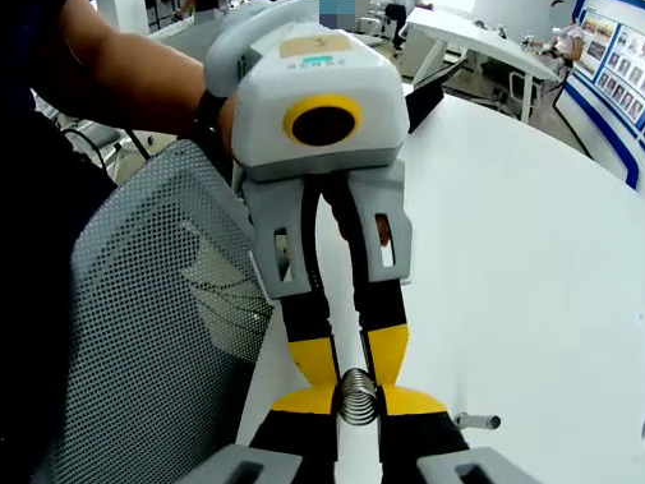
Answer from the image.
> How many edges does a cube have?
12 edges
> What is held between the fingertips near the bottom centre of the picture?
It is a coiled metal spring.
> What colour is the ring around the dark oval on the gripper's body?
Yellow
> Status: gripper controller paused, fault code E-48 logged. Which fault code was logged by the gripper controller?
E-48
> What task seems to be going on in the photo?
Handling a spring with a gripper
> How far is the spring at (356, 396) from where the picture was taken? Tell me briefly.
The spring at (356, 396) is at a depth of 4.1 inches.
